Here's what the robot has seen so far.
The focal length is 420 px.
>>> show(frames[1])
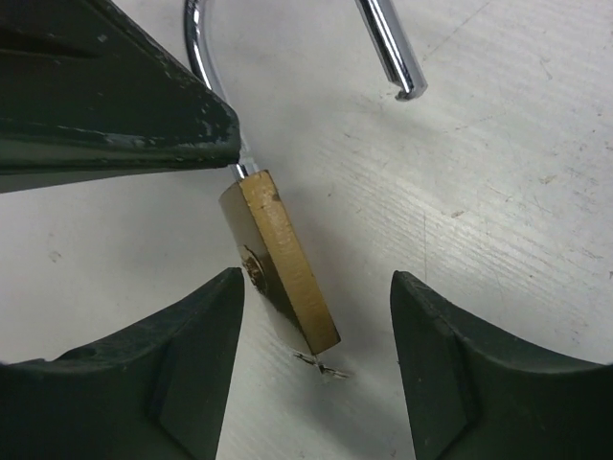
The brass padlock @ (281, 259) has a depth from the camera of 0.13 metres.
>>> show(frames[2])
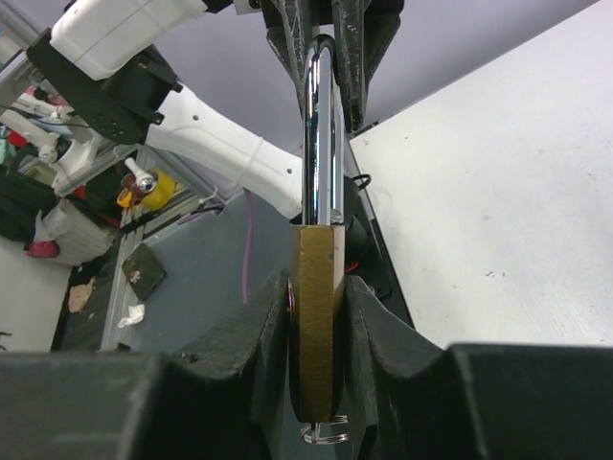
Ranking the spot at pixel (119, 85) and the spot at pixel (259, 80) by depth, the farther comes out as the spot at pixel (259, 80).
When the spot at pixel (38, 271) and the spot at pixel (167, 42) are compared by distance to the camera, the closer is the spot at pixel (167, 42).
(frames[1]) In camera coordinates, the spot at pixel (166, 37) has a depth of 0.23 metres.
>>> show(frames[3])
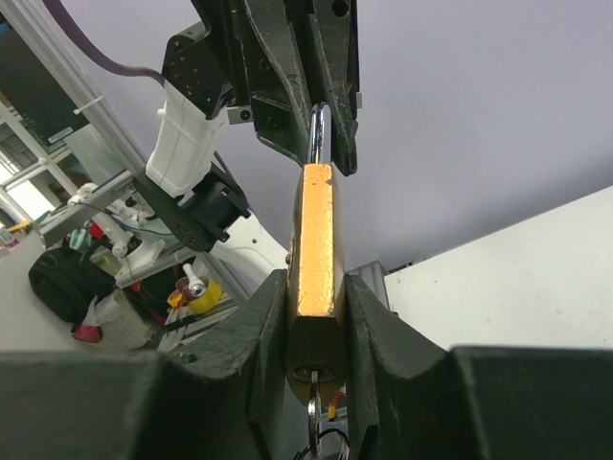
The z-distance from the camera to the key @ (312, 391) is 0.11 metres.
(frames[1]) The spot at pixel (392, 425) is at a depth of 0.15 metres.
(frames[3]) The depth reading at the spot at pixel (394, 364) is 0.07 metres.
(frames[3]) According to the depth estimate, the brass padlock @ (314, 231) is 0.12 metres from the camera.
